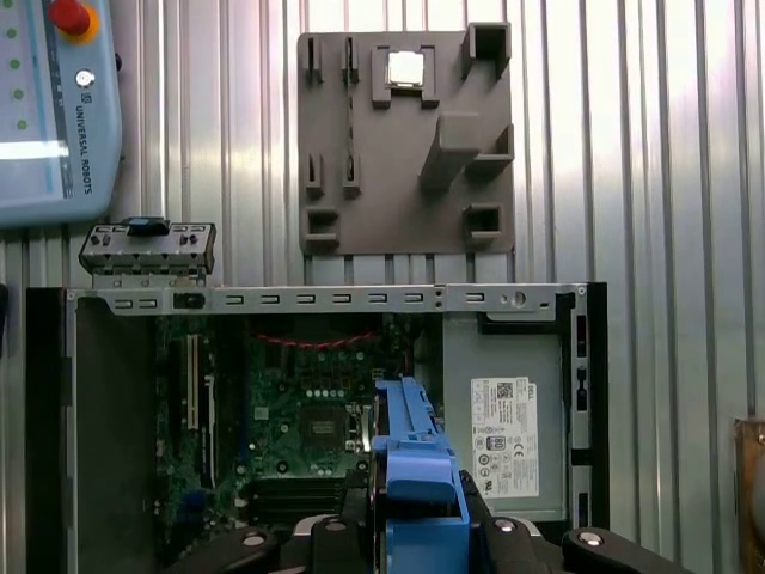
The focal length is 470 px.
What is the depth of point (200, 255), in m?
0.327
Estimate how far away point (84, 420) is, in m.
0.303
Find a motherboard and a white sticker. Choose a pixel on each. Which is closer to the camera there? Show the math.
Motherboard: pixel (264, 400), depth ≈ 44.3 cm
White sticker: pixel (506, 447), depth ≈ 30.5 cm
Compare the depths: 30.5 < 44.3
Answer: white sticker
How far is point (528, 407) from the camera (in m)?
0.306
